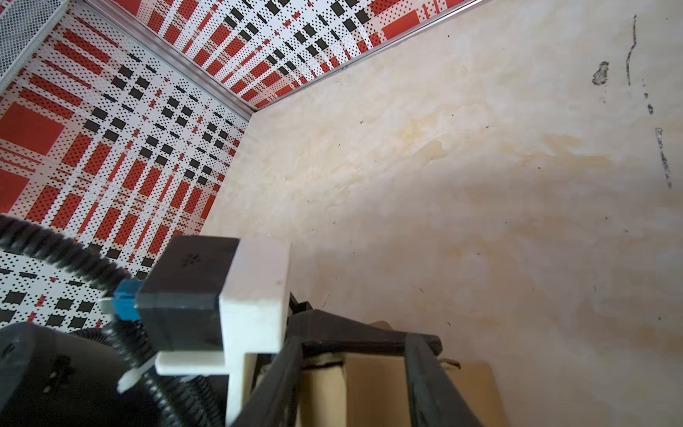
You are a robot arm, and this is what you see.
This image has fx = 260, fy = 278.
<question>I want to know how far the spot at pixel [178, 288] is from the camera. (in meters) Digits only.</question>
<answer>0.082</answer>
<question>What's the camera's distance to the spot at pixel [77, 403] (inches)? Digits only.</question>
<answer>4.4</answer>
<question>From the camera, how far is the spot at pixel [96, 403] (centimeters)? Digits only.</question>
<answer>11.8</answer>
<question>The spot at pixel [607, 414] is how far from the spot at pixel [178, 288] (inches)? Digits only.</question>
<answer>8.7</answer>
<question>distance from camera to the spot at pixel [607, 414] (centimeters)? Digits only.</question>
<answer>13.9</answer>
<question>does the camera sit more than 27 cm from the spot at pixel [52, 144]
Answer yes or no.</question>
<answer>Yes.</answer>
